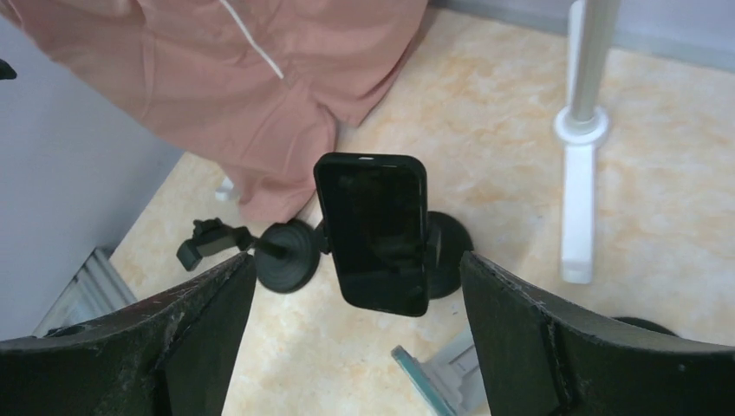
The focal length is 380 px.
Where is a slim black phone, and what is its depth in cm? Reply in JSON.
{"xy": [371, 185], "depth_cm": 24.4}
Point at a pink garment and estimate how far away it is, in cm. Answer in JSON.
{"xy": [161, 52], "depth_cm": 43.9}
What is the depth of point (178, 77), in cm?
46.1
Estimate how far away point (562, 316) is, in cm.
8.4
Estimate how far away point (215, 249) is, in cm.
37.7
